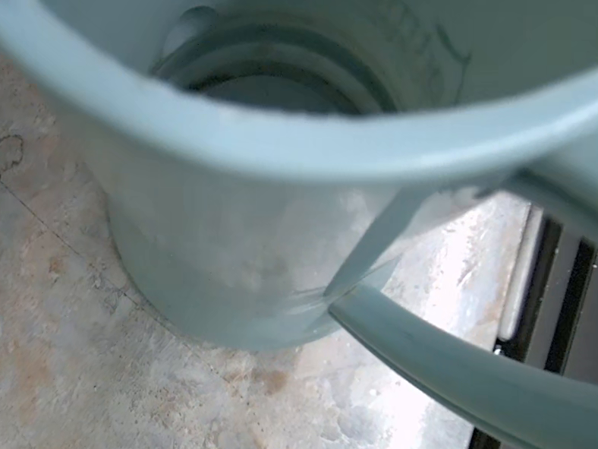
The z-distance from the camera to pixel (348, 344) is 25 cm.
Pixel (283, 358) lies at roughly 25 cm from the camera.
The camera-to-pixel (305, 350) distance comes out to 25 cm.
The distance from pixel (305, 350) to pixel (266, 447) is 5 cm.
